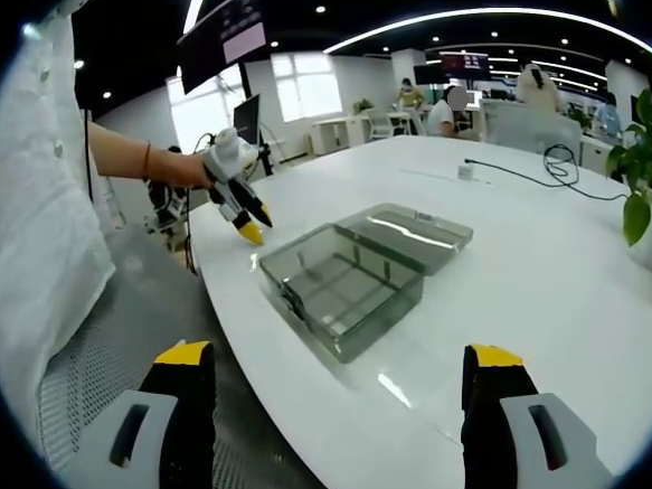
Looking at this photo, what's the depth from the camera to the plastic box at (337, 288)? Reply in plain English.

Looks like 284 millimetres.

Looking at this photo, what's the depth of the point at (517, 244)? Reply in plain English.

Looks like 268 millimetres.

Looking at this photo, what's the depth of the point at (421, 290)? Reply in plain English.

Looks like 225 millimetres.

